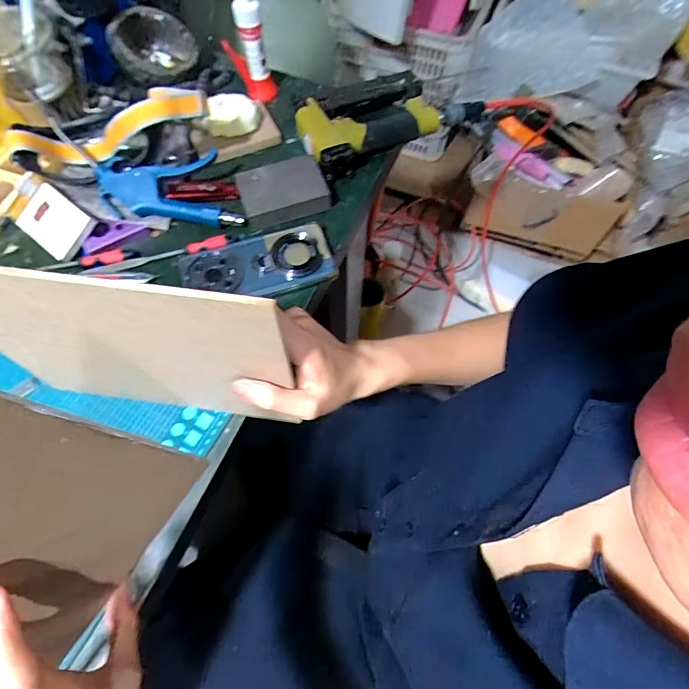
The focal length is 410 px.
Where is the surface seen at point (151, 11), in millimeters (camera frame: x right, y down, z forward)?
(-263, -453, 556)

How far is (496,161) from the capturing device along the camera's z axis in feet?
3.292

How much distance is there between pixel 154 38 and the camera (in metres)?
0.584

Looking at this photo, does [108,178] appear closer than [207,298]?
No

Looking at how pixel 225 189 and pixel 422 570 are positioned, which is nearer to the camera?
pixel 422 570

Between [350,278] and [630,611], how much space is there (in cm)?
90.1

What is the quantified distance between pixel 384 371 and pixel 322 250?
164mm

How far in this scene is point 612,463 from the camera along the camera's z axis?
0.185m

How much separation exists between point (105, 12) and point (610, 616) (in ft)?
2.500

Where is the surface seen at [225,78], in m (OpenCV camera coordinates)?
(-0.171, -0.380, 0.585)

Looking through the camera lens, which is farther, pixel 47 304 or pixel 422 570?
pixel 422 570

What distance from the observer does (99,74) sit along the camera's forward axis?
0.546m

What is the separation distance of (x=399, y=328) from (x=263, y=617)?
3.634 feet

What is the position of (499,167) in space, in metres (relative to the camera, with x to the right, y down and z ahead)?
(0.385, -0.439, 1.013)

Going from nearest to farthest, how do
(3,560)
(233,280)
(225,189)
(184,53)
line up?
(3,560)
(233,280)
(225,189)
(184,53)

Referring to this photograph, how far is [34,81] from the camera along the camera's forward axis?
1.562 feet

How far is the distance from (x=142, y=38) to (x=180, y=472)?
639 millimetres

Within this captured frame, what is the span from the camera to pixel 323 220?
0.487 m

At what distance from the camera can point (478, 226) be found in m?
1.184

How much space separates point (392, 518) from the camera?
39.1cm

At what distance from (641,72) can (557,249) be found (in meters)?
0.445

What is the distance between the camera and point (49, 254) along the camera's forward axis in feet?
1.469

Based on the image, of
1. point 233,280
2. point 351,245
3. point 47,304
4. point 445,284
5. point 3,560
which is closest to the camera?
point 3,560
